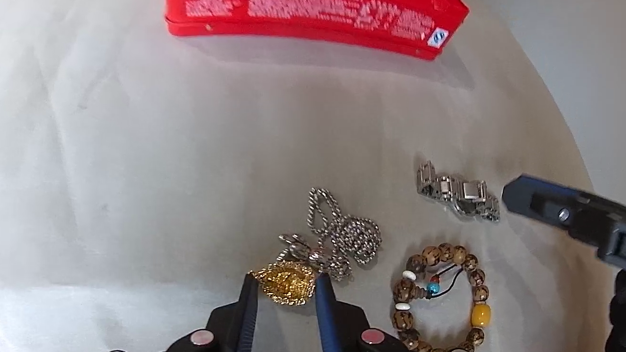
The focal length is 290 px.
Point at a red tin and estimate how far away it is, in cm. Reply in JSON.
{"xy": [310, 2], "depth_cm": 16.8}
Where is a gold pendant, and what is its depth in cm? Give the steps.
Location: (288, 285)
Endpoints: (281, 304), (285, 261)
Size in pixels = √((285 - 281)² + (304 - 261)²) = 43 px
True size ≈ 2.0 cm
Depth = focal length × true size / size in pixels = 290 × 2.0 / 43 = 13.5 cm
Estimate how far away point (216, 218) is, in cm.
14.0
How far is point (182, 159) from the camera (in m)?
0.146
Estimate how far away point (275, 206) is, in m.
0.148
